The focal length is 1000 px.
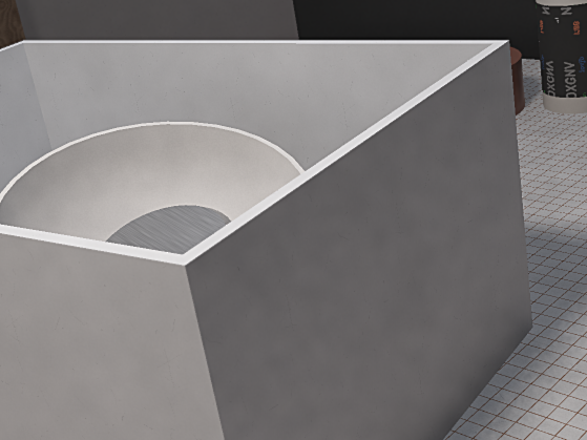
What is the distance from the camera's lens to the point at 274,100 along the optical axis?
0.611 meters

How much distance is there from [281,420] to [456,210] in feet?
0.507

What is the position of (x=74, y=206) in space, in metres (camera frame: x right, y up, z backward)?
(-0.130, 0.008, -0.593)

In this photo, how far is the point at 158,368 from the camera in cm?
35.8

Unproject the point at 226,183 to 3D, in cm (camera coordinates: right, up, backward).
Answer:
(-4.1, 2.2, -60.5)

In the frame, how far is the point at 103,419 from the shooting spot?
1.290 feet

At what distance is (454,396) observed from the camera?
0.503 m

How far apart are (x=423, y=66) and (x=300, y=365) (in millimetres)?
218

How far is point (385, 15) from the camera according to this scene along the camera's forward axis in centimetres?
124.9

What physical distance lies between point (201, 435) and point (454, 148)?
0.194 m

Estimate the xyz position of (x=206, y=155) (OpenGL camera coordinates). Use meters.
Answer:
(-0.053, 0.039, -0.606)

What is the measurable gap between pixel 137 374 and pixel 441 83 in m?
0.199

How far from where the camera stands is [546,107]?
91.6 cm

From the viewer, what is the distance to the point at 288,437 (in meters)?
0.386

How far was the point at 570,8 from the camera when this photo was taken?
85.7 centimetres

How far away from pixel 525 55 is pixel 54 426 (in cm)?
84.7

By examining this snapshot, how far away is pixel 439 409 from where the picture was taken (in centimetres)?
49.1
